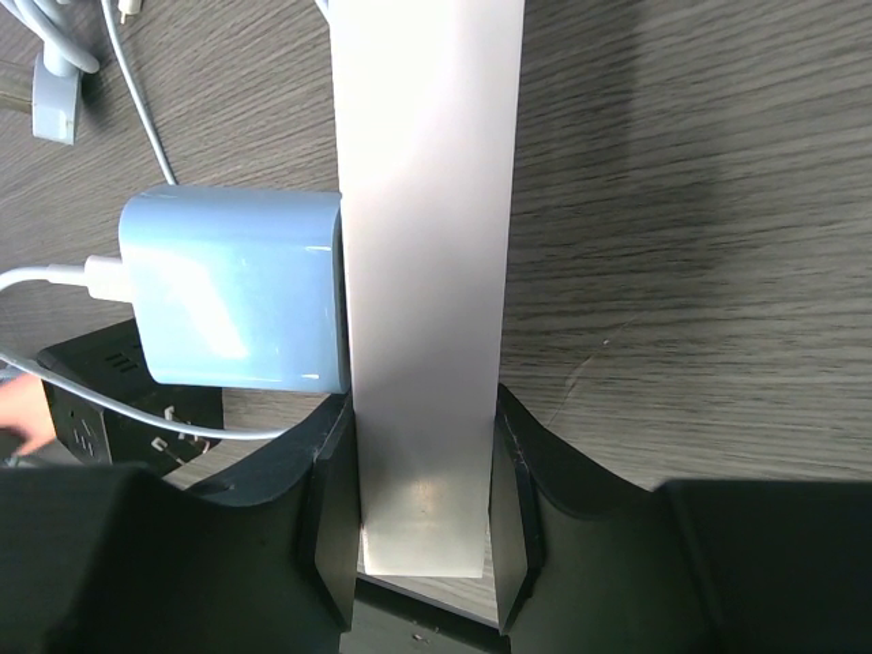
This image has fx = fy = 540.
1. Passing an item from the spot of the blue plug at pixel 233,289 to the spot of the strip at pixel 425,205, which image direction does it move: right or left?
Right.
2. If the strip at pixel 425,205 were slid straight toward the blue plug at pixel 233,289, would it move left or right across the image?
Left.
